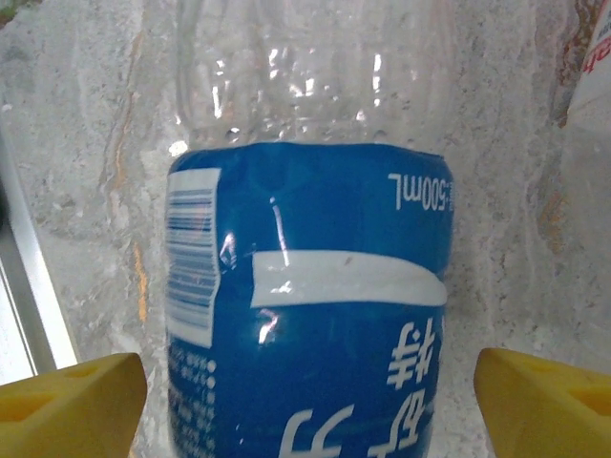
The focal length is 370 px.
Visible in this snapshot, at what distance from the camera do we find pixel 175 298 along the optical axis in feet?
0.237

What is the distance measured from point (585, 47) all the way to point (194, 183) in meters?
0.122

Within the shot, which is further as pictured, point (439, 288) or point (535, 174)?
point (535, 174)

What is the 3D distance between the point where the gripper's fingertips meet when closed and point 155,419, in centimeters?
7.4

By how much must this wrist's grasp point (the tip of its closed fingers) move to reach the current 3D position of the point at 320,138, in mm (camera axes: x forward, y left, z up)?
(27, -3, 65)

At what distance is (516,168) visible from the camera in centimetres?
11.5

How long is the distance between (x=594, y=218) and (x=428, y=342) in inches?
3.22

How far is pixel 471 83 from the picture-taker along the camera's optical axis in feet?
0.377

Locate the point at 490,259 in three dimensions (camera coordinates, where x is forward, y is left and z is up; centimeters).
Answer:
(11.7, -5.8, -0.9)

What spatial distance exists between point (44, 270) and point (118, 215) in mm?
35

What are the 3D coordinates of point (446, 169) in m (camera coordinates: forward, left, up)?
(0.076, -0.028, 0.012)

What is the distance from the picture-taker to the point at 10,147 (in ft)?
0.433

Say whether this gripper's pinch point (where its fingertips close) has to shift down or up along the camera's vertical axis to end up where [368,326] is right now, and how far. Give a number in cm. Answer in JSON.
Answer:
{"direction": "up", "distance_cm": 1.9}

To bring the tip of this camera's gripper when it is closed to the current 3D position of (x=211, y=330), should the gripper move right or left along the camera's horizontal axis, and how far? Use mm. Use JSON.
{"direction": "left", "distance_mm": 18}

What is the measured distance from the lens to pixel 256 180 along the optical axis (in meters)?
0.063

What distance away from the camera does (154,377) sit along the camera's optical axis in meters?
0.130

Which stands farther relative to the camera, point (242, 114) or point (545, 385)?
point (242, 114)

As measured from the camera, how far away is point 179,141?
0.411 ft

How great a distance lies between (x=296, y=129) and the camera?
12.1cm

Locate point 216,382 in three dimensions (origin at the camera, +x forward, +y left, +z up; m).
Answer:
(0.064, 0.016, -0.027)

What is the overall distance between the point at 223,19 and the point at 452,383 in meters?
0.140

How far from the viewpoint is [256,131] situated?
12.2 cm

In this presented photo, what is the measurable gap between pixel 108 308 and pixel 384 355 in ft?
0.351

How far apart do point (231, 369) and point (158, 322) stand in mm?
77

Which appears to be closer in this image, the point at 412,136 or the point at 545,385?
the point at 545,385
